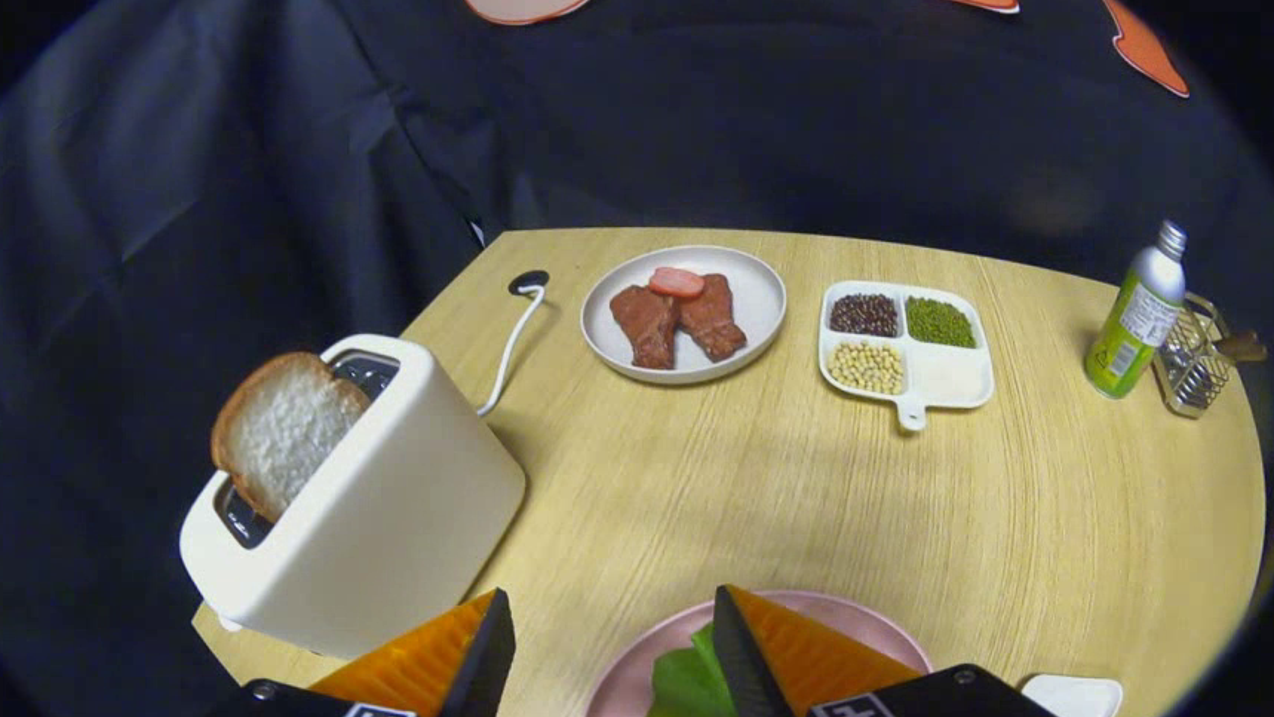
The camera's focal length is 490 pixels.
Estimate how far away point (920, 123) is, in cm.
41.4
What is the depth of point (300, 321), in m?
0.809
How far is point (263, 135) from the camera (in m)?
0.602
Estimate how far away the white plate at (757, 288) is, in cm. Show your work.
Real size ≈ 20.4 cm
Edges: (582, 314), (783, 314)
Size in pixels = 783 − 582 = 201 px
Distance from the camera = focal length × real size ÷ size in pixels = 490 × 20.4 ÷ 201 = 49.7 cm
